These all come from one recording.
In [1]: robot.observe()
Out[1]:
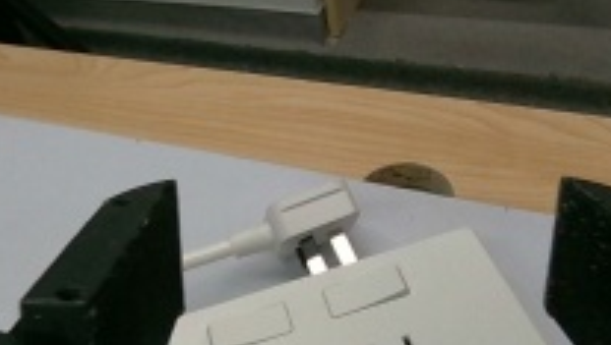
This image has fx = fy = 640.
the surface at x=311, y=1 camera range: 1.530 meters
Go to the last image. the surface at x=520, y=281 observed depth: 0.256 meters
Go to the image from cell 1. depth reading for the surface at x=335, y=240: 0.268 meters
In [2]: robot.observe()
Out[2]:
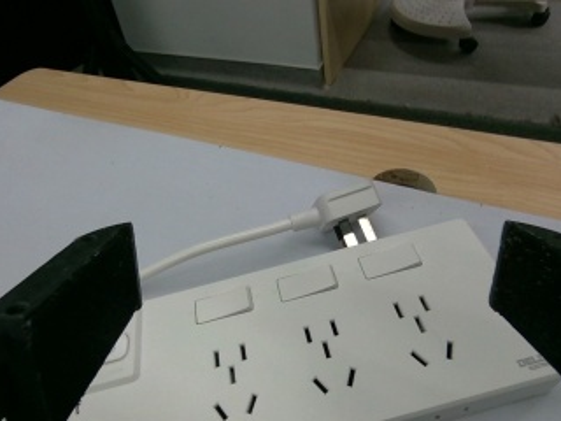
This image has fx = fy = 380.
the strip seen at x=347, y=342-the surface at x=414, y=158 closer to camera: The strip seen at x=347, y=342
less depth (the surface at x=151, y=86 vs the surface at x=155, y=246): The surface at x=155, y=246
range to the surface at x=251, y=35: 1.449 meters
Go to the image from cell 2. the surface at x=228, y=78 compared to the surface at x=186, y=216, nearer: The surface at x=186, y=216
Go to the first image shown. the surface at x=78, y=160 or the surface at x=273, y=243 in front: The surface at x=273, y=243
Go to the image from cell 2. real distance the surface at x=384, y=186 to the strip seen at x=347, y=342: 0.126 meters
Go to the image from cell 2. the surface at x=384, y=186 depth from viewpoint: 0.264 meters
